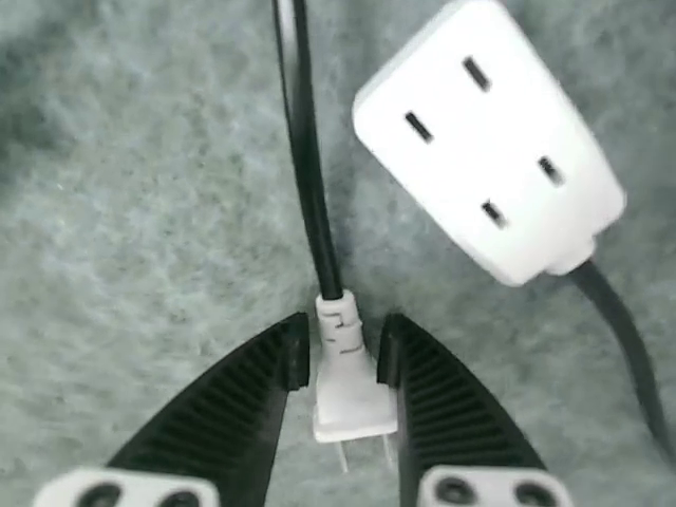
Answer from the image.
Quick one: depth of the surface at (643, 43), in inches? 3.8 in
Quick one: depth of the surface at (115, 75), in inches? 3.9 in
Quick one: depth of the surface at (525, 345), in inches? 5.0 in
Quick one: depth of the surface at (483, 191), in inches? 3.5 in
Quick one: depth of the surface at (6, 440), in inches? 5.6 in
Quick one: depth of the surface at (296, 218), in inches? 4.4 in
